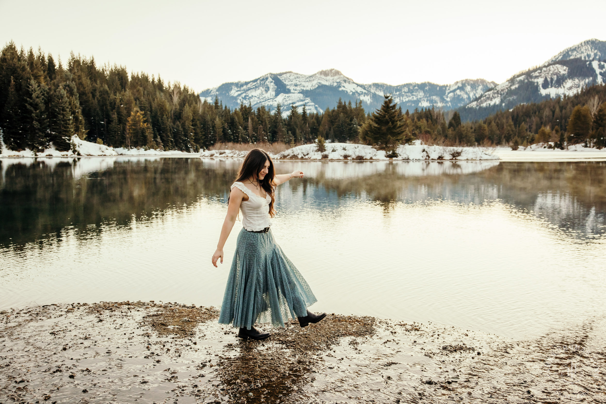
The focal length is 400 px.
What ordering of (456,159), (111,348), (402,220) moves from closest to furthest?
1. (111,348)
2. (402,220)
3. (456,159)

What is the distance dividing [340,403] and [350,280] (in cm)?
388

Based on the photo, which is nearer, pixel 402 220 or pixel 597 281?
pixel 597 281

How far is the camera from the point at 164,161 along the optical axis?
58344 millimetres

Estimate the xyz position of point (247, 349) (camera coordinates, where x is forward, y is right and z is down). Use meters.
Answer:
(4.35, -0.60, 1.59)

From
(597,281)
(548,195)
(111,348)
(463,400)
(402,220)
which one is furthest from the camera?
(548,195)

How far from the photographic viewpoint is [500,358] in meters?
4.14

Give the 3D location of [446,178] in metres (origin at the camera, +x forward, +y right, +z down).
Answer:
(28.12, 10.00, -1.60)

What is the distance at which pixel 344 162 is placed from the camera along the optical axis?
197 feet

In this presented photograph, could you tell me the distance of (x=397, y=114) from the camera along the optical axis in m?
62.5

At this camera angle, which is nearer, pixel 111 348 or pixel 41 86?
pixel 111 348

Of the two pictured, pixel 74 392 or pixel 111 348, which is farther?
pixel 111 348

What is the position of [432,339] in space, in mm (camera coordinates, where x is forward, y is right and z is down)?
(4609, 1478, 1574)

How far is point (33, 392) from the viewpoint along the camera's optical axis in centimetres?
342

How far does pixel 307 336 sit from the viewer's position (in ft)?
15.2

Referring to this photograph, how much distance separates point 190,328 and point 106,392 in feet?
4.67

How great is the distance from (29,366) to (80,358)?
1.41 ft

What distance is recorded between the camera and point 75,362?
397 centimetres

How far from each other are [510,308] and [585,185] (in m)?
20.5

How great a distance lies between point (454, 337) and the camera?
15.5ft

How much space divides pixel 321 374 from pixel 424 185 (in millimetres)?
21465

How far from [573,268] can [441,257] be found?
2.37 m

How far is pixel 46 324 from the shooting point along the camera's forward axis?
489 cm
